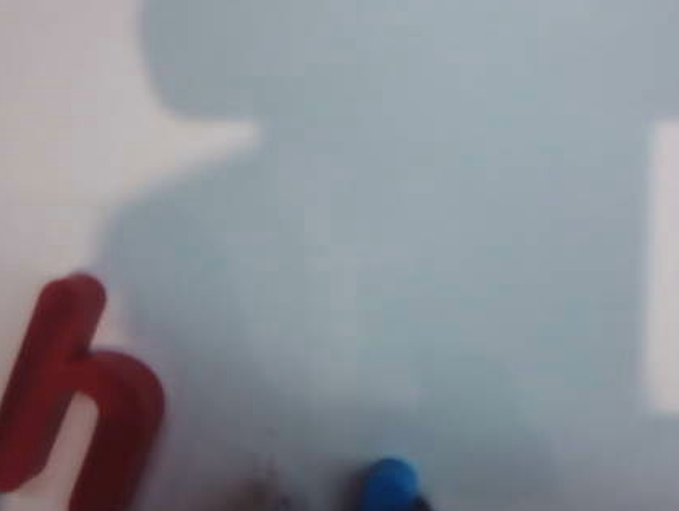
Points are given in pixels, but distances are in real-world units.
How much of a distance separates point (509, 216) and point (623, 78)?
0.070 ft

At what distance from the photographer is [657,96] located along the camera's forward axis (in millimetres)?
85

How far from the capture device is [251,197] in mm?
95

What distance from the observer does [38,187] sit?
3.92 inches

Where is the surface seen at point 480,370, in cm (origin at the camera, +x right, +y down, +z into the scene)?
(1.8, 1.5, 9.2)

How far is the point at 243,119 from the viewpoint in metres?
0.09

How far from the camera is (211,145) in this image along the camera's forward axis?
0.10 metres

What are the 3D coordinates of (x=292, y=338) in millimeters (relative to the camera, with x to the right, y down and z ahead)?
(-6, 11, 96)

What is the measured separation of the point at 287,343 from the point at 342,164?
2.4 centimetres

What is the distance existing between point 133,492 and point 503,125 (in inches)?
2.65

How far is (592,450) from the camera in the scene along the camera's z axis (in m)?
0.09

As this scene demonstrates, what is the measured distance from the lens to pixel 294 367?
0.10 meters

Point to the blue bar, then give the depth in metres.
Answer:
[380,508], 0.093 metres

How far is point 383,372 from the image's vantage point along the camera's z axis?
0.10 metres
